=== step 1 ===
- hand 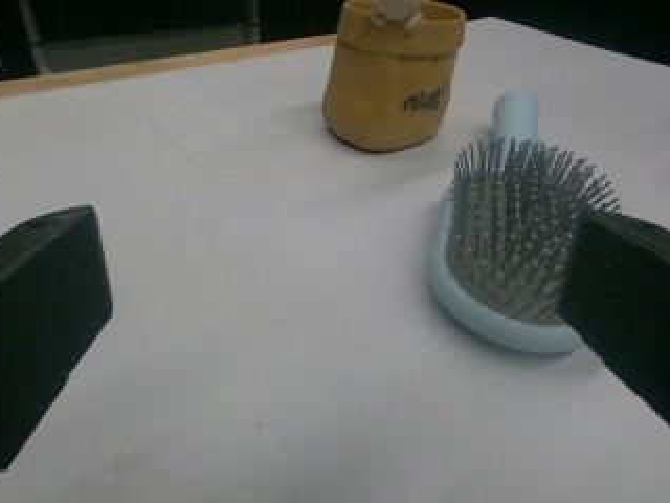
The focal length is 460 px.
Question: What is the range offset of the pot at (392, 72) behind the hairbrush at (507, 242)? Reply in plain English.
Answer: 9.3 centimeters farther.

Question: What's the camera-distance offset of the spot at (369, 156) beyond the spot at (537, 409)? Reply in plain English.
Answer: Roughly 13.5 centimeters.

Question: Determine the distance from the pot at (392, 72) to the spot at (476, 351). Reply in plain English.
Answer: They're about 16.7 centimeters apart.

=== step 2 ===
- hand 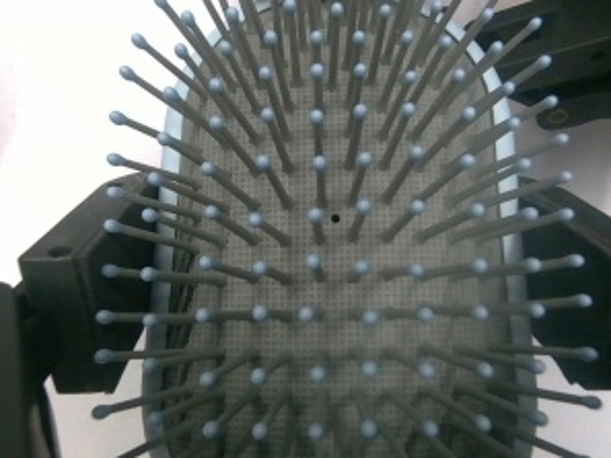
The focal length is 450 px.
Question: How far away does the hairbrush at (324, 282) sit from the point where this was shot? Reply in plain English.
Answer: 8.1 centimeters.

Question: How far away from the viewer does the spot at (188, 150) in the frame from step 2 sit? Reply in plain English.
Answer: 8.2 centimeters or so.

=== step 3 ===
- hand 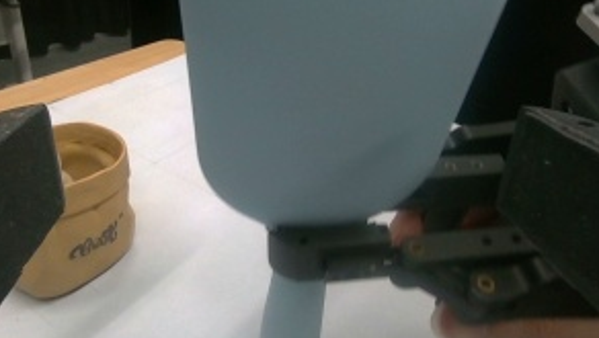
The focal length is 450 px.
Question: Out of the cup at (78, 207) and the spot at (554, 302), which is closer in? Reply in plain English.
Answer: The spot at (554, 302), by the look of it.

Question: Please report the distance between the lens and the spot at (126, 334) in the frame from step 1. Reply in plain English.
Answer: I'd say 16.3 centimeters.

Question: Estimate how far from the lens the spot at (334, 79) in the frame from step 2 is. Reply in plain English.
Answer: Its depth is about 9.0 centimeters.

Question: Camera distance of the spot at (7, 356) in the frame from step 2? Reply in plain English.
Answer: Roughly 5.3 centimeters.

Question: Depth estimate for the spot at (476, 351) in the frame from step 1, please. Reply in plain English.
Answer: Roughly 17.3 centimeters.

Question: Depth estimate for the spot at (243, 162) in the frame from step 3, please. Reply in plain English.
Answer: Close to 12.7 centimeters.

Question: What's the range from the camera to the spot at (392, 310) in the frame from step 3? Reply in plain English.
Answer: The camera is 29.7 centimeters from the spot at (392, 310) in the frame from step 3.

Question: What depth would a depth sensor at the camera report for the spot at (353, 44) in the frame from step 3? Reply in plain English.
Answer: The depth is 10.5 centimeters.

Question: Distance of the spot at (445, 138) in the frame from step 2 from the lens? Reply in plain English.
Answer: Around 8.1 centimeters.

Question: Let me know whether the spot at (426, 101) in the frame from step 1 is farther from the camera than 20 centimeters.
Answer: Yes.

